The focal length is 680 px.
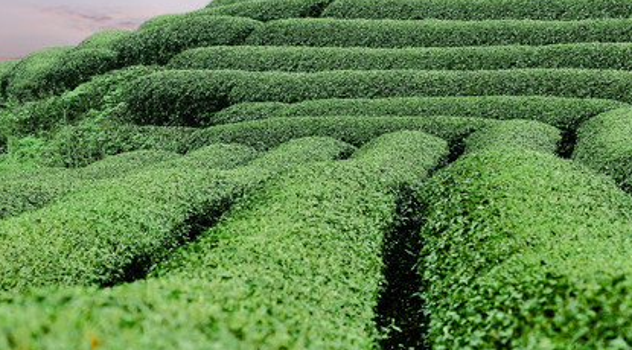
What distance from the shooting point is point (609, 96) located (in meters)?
27.0

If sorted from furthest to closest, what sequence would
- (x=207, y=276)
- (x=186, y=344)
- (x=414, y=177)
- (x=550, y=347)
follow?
(x=414, y=177), (x=207, y=276), (x=550, y=347), (x=186, y=344)

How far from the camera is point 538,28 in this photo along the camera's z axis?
33.5 m

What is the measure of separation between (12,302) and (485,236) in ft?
27.0

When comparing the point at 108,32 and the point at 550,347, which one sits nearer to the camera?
the point at 550,347

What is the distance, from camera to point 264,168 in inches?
870

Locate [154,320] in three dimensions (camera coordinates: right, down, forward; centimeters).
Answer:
(-133, 120, 605)

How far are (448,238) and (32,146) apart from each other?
27064 millimetres

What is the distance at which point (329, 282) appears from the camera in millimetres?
10866

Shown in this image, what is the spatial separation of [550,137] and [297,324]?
18.0 meters

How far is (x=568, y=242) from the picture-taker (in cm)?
1056

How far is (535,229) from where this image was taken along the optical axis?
11.5 m

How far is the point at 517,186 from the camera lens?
14.1m

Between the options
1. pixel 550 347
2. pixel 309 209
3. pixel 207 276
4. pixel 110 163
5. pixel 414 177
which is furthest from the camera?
pixel 110 163

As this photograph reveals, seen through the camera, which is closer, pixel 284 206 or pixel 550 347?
pixel 550 347

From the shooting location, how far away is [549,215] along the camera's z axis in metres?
12.3

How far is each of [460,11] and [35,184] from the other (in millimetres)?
26012

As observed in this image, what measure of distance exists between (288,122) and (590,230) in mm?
19617

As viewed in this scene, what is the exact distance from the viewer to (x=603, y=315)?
6.73 m

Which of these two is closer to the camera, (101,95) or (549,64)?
(549,64)

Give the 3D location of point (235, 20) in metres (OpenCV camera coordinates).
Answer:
(-5.01, -9.76, 42.53)

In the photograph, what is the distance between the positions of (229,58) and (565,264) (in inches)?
1220

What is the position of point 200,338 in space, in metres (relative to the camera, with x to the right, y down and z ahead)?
(-0.95, 1.36, 6.01)
